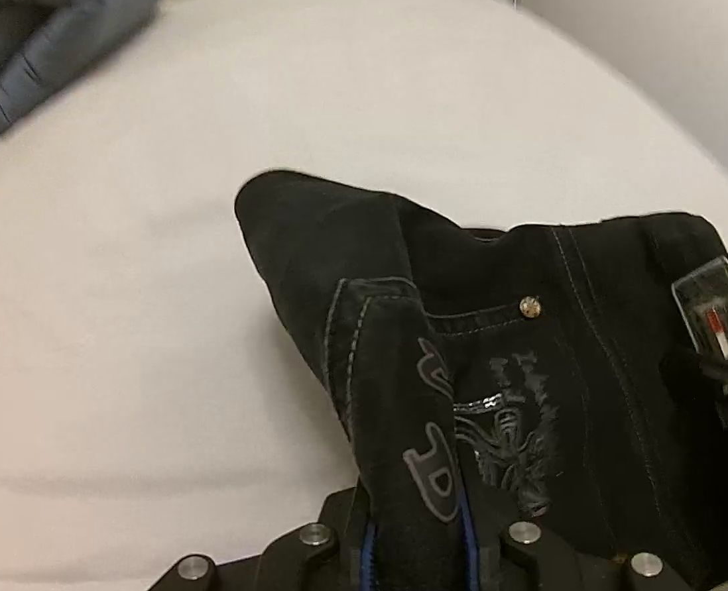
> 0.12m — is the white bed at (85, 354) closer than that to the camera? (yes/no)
no
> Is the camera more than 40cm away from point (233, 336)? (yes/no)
no
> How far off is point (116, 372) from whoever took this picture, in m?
About 0.218m from the camera.
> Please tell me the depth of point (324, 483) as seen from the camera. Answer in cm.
18.5cm or so.
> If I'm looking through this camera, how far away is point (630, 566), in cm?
5.3cm or so.
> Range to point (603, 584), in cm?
Maybe 5.3cm.
